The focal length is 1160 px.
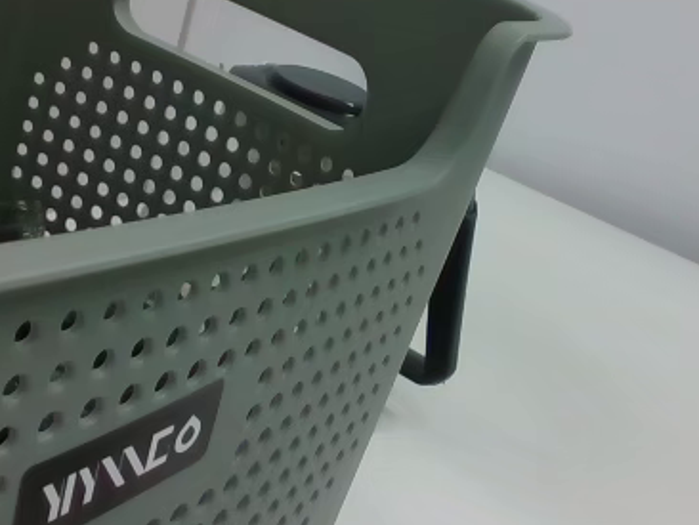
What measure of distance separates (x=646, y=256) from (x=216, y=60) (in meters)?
0.359

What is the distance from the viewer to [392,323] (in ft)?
1.091

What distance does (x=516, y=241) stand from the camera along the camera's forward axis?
0.787 m

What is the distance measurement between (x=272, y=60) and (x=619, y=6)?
0.312 meters

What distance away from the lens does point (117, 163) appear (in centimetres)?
44.9

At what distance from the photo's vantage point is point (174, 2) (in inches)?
23.96

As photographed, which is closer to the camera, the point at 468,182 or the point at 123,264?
the point at 123,264

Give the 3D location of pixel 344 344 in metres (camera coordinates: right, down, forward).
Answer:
(-0.001, 0.022, 0.305)

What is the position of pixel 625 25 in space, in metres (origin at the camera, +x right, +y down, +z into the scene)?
(0.207, -0.179, 0.895)

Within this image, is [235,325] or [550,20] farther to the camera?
[550,20]

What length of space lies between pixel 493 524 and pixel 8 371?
0.300 meters

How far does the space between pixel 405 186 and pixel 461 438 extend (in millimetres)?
259

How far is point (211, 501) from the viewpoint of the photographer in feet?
0.897

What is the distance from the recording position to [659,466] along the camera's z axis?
0.544m

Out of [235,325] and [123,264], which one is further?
[235,325]

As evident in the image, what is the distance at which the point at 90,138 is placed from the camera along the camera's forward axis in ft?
1.483

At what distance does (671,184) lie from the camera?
35.61 inches
